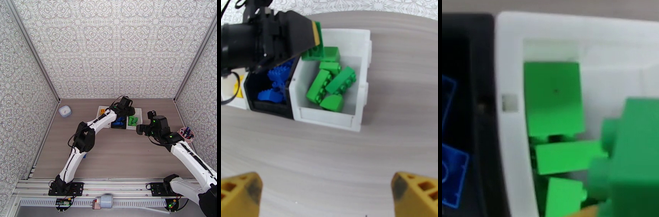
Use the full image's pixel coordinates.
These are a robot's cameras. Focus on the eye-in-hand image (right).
What is the distance between pixel (548,64) and the green lego located at (658,194), measured point to point? Measure in centimetres. Reply in plain English. Answer: About 12.5 cm.
How far is pixel (554,37) located from pixel (569,104)? Measure in centimetres. Reply in plain English. Answer: I'd say 5.3 cm.
Report the depth value at the green lego located at (658,194). Measure in centimetres. Reply in plain English. Answer: Around 5.5 cm.
What distance separates pixel (548,64) from the camera? Measure in centimetres. Reply in plain English. Answer: 17.2 cm or so.
how far away is pixel (554,37) from the camera in this shot
Measure in centimetres. Reply in plain English. Answer: It's roughly 12.8 cm from the lens.
Out of pixel (512,215) and pixel (559,157), which is closer in? Reply in plain English. Answer: Pixel (512,215) is closer.
Compute the depth of pixel (652,40) in camera coordinates. Measure in centimetres. Reply in plain English. Answer: Close to 14.1 cm.
